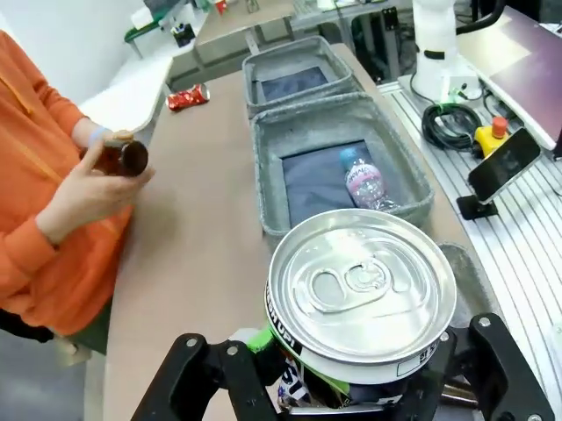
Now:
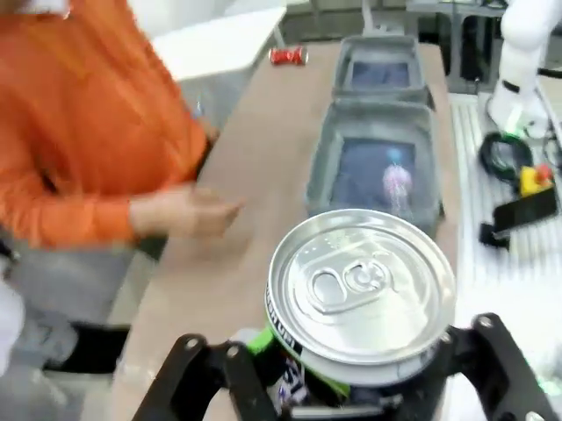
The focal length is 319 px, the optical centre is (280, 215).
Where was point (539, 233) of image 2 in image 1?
[517, 184]
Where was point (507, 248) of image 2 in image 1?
[495, 213]
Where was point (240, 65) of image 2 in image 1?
[138, 126]
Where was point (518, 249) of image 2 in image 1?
[507, 208]
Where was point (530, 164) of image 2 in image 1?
[479, 124]
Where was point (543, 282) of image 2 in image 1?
[547, 231]
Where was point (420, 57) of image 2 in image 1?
[333, 51]
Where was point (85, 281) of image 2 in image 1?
[48, 405]
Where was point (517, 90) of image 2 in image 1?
[442, 56]
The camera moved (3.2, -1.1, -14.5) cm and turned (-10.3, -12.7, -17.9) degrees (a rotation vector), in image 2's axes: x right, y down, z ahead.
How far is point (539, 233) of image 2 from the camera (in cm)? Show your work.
Match in image 1: (517, 184)
Lens distortion: too large to triangulate
Depth ≈ 56.6 cm
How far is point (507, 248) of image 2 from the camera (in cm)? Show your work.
Match in image 1: (495, 213)
Lens distortion: too large to triangulate
Depth ≈ 58.0 cm
